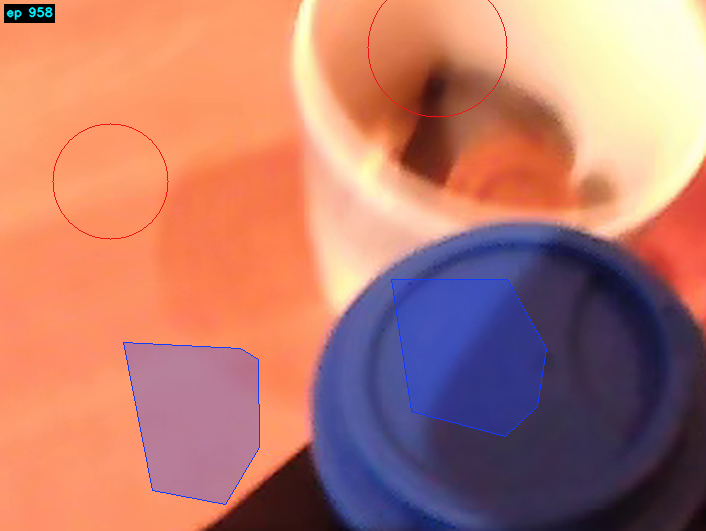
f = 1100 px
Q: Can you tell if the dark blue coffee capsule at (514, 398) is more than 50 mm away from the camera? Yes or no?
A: yes
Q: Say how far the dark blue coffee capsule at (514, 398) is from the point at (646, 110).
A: 148 mm
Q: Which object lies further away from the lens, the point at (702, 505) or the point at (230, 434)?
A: the point at (230, 434)
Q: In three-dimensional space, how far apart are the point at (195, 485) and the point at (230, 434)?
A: 13 mm
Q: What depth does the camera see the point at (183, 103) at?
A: 290 mm
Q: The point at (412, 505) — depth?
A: 89 mm
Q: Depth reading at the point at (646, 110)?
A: 227 mm
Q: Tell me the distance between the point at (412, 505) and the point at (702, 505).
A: 24 mm
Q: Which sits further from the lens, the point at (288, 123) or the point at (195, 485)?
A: the point at (288, 123)
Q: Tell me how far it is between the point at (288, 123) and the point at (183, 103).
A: 27 mm
